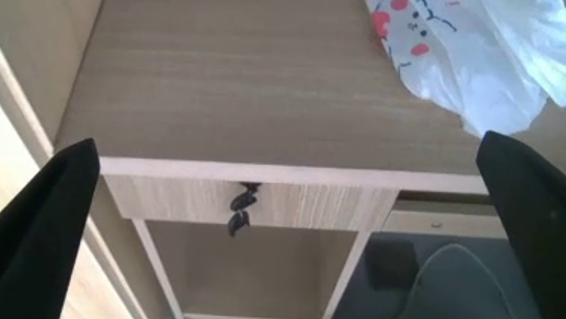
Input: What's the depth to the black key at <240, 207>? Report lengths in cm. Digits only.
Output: 47.5
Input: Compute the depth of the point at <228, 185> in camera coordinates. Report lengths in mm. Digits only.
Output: 469
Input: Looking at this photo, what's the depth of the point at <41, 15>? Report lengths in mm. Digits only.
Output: 389
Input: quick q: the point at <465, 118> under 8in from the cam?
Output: No
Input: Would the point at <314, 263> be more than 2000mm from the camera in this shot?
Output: No
